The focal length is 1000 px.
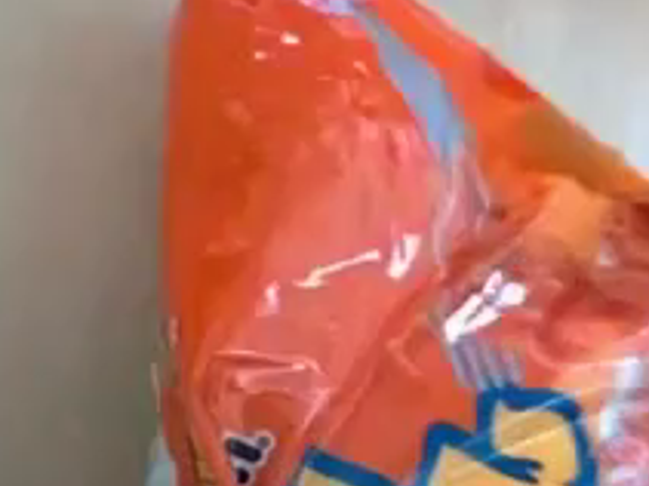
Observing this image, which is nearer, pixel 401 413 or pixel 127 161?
pixel 401 413

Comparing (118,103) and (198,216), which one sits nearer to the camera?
(198,216)

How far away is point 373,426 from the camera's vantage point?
118 mm

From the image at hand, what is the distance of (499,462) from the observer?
124mm

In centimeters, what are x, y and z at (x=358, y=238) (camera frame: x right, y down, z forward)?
(0.3, 0.0, 11.8)

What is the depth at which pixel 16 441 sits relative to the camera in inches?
4.97

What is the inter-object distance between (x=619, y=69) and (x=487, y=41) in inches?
1.29

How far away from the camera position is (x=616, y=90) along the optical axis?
0.20m

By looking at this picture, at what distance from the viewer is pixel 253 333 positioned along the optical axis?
0.11 meters

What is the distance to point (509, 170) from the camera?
14.0 cm

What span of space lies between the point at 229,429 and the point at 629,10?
0.454 ft

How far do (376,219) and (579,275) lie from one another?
0.113ft

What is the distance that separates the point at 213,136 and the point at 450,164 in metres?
0.03

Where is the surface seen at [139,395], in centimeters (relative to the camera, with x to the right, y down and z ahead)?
(-2.6, 2.1, 13.8)

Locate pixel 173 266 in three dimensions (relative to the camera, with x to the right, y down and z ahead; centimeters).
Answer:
(-1.7, 0.3, 11.0)

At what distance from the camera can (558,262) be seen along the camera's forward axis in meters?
0.14

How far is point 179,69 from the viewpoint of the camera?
119mm

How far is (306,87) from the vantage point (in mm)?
120

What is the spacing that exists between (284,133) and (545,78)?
0.09 metres

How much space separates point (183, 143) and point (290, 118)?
0.01m
